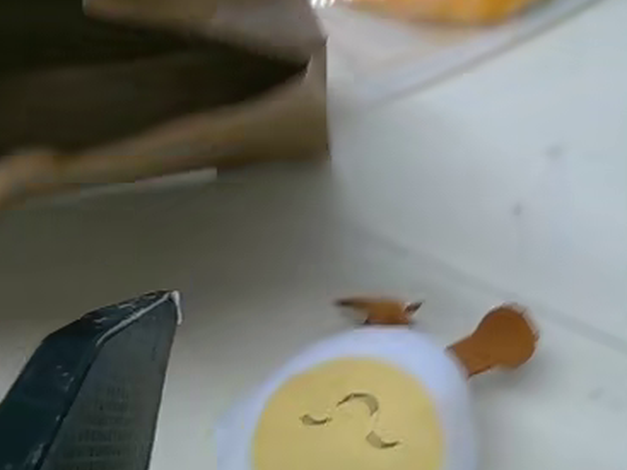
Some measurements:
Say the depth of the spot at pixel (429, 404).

6.7 inches

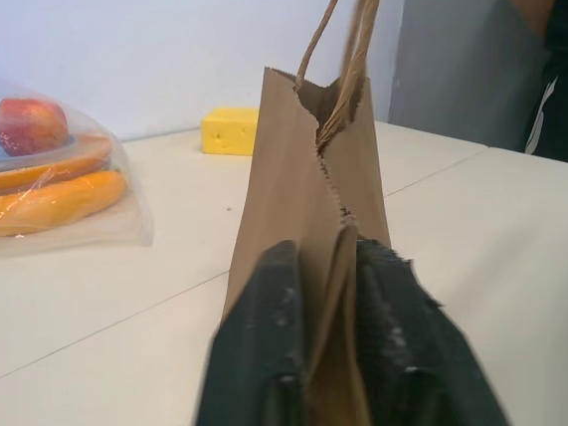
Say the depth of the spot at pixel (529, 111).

35.1 inches

